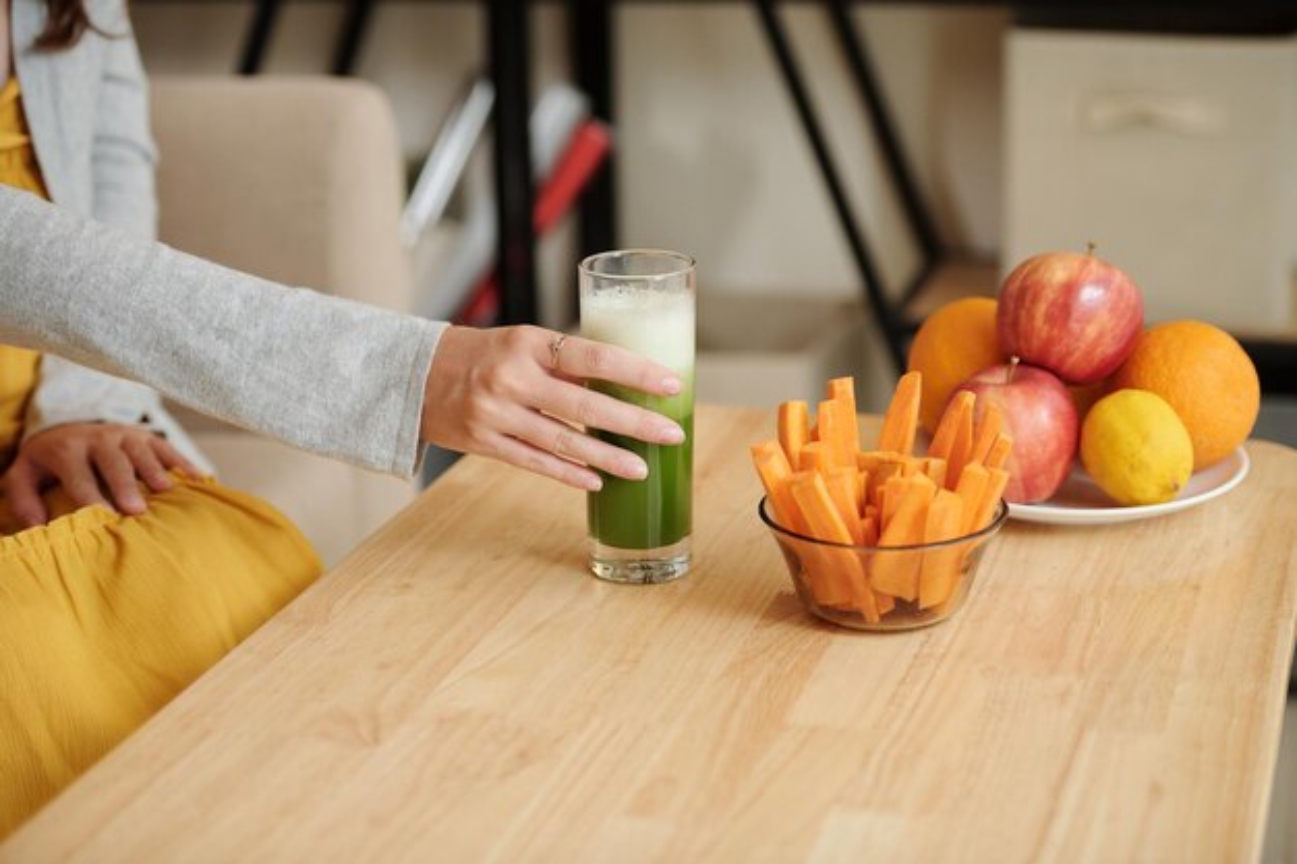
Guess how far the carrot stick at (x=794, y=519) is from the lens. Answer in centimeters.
152.3 cm
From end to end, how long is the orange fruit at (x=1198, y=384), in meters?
0.079 m
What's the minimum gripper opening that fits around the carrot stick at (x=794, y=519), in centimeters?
1.2 cm
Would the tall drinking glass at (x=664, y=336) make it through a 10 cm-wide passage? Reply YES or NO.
YES
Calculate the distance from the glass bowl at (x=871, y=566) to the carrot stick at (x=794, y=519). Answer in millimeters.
53 mm
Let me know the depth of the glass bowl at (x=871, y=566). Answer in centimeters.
149.1 cm
